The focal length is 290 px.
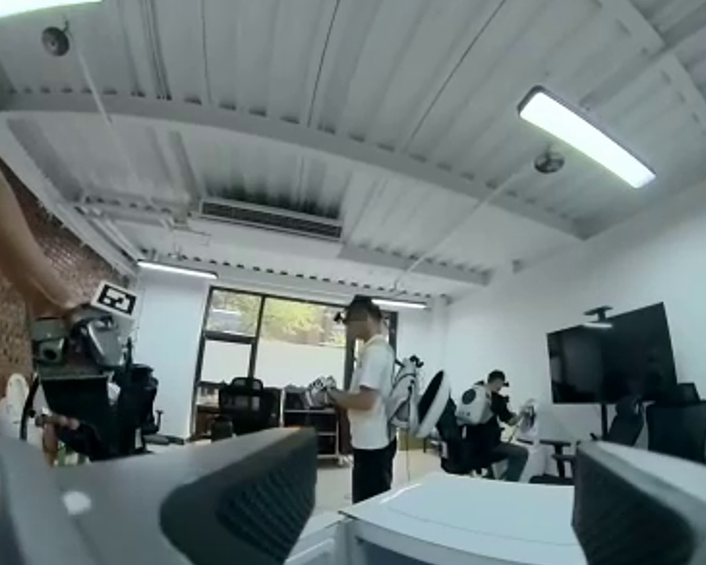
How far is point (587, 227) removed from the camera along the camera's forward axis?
8.391 ft

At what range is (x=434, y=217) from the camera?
9.979 feet

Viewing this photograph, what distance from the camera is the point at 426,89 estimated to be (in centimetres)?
176.5

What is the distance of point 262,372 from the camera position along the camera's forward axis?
14.781ft

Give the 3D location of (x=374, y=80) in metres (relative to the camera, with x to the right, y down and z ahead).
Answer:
(0.075, -1.377, 1.790)

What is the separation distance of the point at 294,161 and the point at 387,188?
0.90 metres

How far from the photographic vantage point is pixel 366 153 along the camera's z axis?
7.611 feet

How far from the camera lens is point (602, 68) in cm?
115.9

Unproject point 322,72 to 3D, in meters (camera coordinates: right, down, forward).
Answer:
(-0.284, -1.412, 1.802)

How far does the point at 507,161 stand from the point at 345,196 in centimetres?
162.0

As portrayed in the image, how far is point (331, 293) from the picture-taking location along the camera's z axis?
4.92m

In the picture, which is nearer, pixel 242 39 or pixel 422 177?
pixel 242 39

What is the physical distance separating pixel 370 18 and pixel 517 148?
58.52 inches

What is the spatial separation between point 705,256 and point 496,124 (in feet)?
6.96

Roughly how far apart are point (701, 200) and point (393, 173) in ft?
9.24

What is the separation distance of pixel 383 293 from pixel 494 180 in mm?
2890

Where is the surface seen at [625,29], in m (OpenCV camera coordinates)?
(1.460, -1.548, 0.878)

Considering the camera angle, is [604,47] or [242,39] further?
[242,39]

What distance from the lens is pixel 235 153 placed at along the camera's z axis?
104.08 inches

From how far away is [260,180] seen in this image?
2976 mm

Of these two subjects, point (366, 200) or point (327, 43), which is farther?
point (366, 200)
